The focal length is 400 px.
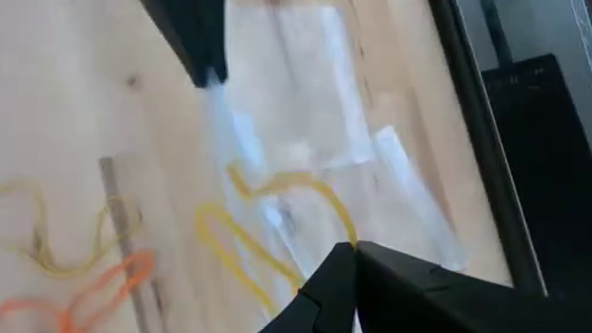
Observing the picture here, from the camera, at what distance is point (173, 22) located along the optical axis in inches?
5.23

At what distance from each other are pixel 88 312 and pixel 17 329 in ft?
0.145

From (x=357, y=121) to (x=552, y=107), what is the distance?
0.493 meters

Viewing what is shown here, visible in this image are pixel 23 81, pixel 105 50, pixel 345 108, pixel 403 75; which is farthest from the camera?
pixel 403 75

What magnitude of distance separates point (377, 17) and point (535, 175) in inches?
16.41

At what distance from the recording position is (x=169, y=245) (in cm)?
31.4

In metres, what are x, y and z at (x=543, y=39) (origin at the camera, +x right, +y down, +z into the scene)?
(0.976, -0.498, 1.532)

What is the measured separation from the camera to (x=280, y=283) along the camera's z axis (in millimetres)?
333

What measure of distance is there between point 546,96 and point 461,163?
0.394 meters

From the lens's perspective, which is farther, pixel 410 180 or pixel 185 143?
pixel 410 180

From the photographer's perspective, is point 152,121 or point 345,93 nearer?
point 152,121

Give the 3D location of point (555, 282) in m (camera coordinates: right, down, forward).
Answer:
(0.420, 0.187, 0.606)

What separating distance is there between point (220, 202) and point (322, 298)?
272mm

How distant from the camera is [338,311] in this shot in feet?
0.210

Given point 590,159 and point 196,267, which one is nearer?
point 196,267

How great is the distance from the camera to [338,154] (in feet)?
1.227

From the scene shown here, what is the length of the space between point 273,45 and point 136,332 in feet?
0.886

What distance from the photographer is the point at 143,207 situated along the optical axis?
0.315 m

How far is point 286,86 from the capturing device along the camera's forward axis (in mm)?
373

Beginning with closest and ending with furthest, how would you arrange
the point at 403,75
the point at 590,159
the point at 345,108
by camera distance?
the point at 345,108, the point at 403,75, the point at 590,159

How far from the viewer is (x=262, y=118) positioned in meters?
0.359

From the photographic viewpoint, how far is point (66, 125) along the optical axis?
0.311 metres

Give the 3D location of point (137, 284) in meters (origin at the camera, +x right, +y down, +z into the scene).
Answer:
(-0.121, 0.091, 0.302)
